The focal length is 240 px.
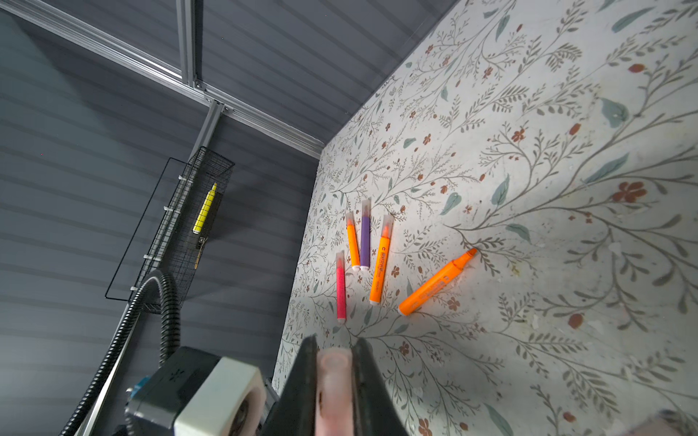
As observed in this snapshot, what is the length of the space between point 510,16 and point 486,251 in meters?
0.288

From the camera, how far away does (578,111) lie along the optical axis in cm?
21.6

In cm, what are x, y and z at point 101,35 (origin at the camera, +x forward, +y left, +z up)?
(66.7, 64.1, 45.6)

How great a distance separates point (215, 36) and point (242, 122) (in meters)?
0.250

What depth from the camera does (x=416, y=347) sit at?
0.291 m

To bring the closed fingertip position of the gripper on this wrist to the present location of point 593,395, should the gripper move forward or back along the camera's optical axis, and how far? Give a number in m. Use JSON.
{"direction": "forward", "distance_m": 0.067}

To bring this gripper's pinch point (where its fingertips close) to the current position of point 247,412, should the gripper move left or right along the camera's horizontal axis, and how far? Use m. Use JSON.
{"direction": "left", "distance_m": 0.040}

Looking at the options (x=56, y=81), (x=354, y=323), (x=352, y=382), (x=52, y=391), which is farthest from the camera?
(x=56, y=81)

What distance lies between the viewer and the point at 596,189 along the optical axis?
0.623 feet

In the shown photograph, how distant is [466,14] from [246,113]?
2.225ft

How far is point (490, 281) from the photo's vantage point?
24.0cm

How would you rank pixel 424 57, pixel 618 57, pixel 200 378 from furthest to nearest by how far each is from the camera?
1. pixel 424 57
2. pixel 618 57
3. pixel 200 378

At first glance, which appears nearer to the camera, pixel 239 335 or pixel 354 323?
pixel 354 323

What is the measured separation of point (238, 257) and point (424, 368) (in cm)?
61.2

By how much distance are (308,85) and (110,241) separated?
0.641 meters

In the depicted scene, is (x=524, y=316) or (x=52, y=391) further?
(x=52, y=391)

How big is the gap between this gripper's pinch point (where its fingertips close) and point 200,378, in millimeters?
63

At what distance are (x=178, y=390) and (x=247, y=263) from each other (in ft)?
2.228

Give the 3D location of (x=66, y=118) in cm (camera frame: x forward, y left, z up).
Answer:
(62.0, 68.6, 22.4)

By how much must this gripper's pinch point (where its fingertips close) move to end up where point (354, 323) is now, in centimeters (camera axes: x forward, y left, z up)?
(32.0, -3.3, -12.5)

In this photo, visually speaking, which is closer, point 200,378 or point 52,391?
point 200,378

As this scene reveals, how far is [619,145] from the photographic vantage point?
0.610 ft

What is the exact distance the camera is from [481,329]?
233 mm

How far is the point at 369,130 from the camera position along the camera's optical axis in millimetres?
587

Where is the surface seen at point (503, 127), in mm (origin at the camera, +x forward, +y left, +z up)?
(277, -190, 90)

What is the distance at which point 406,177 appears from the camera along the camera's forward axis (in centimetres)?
40.7

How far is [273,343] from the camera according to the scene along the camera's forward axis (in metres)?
0.730
